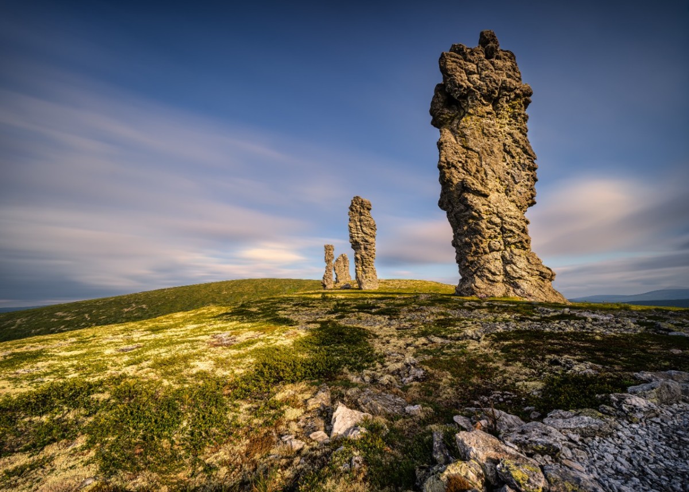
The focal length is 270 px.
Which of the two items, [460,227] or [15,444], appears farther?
[460,227]

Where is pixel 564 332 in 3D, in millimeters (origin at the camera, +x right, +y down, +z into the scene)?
(16528, 6464, 20078)

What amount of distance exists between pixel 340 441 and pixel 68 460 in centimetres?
851

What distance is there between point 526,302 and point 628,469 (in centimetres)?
3525

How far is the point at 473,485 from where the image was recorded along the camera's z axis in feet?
18.9

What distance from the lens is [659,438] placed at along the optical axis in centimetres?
698

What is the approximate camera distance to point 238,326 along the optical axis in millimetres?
27625

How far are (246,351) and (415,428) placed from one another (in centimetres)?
1326

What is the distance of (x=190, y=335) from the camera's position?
24.0m

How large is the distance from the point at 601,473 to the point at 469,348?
38.3ft

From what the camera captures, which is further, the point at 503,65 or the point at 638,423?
the point at 503,65

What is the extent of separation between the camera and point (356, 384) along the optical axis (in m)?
13.2

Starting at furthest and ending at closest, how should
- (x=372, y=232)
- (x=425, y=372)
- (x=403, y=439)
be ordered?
(x=372, y=232) → (x=425, y=372) → (x=403, y=439)

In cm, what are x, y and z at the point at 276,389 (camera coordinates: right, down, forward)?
(-333, 702, 1308)

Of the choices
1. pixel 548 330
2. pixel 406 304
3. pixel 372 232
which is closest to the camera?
pixel 548 330

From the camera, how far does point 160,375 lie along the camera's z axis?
14.5m

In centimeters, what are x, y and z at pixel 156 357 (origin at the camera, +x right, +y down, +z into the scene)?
(-1230, 729, 1750)

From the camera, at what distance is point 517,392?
440 inches

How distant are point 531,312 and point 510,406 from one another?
22.6 meters

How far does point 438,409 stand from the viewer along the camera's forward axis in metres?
10.2

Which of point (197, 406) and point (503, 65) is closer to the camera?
point (197, 406)

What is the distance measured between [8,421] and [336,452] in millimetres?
12868

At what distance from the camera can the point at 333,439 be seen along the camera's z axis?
8.80 m
